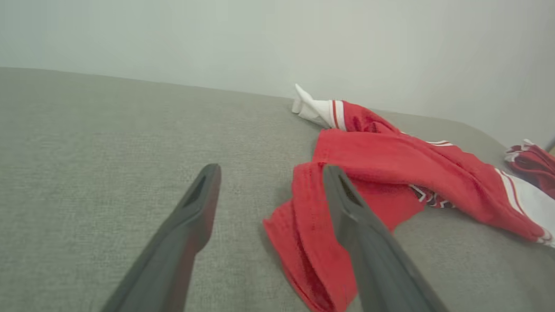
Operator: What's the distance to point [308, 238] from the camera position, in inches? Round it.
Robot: 7in
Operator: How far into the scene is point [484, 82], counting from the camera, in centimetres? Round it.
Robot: 81cm
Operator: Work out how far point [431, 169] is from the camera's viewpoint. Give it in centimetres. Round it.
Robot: 27cm
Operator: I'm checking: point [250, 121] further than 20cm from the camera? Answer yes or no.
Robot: yes
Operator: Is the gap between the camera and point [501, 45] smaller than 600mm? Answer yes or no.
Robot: no
